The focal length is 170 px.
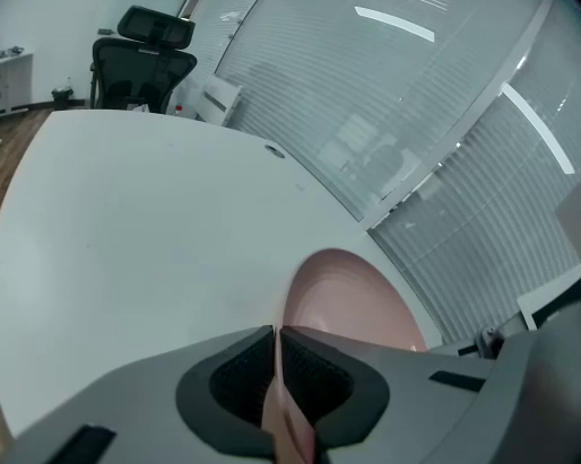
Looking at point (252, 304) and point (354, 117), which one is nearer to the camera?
point (252, 304)

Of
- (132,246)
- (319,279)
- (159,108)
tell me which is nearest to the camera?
(132,246)

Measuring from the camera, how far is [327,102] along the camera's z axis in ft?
1.511

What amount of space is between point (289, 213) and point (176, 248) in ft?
0.591

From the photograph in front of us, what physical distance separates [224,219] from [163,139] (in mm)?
187

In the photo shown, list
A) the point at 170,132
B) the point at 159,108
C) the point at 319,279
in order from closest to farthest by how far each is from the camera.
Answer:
the point at 319,279
the point at 170,132
the point at 159,108

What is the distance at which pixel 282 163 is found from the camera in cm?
43.3

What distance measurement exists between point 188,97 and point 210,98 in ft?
1.149

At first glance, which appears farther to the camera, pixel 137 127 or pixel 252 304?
pixel 137 127

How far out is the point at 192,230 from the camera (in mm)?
144

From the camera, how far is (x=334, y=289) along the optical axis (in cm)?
18.2

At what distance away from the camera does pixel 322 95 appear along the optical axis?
462 mm

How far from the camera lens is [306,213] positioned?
12.09 inches

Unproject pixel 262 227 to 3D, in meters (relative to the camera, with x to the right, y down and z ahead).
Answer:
(-0.034, -0.006, 0.209)

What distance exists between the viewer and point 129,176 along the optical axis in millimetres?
133

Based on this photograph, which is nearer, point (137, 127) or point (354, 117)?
point (137, 127)

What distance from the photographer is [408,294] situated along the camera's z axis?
1.208ft

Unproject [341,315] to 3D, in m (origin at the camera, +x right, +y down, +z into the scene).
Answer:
(0.059, 0.093, 0.176)

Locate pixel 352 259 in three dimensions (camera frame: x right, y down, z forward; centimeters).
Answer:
(7.2, 3.1, 19.3)

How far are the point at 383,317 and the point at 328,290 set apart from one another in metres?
0.095

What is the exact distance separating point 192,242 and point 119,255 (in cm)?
6.1

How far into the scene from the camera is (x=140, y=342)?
66mm

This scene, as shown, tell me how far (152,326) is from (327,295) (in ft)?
0.526
